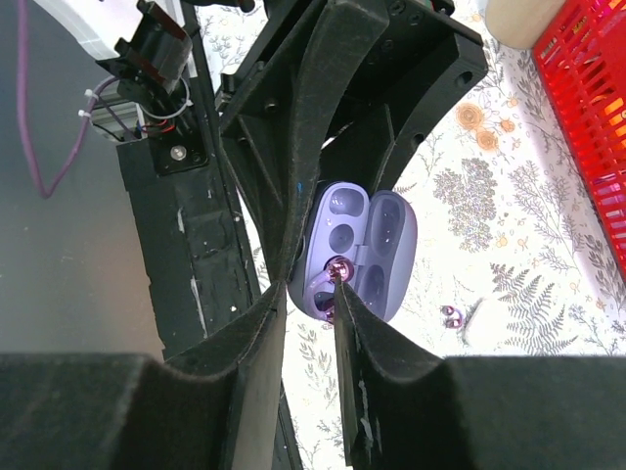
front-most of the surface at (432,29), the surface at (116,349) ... the surface at (432,29)
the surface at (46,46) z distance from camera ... 0.517 m
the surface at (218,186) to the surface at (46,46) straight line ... 0.307 m
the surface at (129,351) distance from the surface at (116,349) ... 0.016 m
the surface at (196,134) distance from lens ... 0.504 m
